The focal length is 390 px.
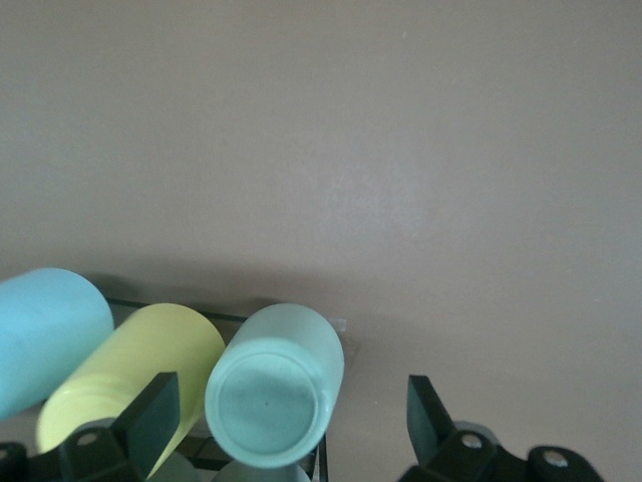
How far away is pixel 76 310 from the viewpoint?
0.727 ft

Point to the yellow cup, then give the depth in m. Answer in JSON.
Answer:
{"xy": [135, 373], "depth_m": 0.179}

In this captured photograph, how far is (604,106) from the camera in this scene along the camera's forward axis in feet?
1.092

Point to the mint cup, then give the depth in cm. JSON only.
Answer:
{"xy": [276, 386], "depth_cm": 18.2}

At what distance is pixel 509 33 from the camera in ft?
1.074

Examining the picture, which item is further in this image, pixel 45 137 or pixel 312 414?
pixel 45 137

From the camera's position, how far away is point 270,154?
12.73 inches

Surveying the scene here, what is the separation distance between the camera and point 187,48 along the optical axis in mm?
317

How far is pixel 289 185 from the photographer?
0.325 meters

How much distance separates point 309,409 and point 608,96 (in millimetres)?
359

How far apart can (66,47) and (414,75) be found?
0.942 ft

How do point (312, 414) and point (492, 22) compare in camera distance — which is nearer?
point (312, 414)

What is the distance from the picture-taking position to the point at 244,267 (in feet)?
1.069

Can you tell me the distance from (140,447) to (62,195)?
0.276 metres

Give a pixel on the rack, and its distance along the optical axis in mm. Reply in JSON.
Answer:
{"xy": [323, 467], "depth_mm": 321}

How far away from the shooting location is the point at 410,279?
1.090 ft

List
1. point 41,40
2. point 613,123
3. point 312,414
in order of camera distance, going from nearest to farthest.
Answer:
point 312,414 < point 41,40 < point 613,123

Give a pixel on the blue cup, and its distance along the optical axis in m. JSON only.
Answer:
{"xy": [45, 336], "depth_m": 0.197}

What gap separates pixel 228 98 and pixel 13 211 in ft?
0.654

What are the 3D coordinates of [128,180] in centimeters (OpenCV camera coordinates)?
(-16.1, -5.2, 31.9)

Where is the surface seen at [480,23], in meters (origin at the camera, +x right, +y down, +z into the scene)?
(0.133, -0.185, 0.326)
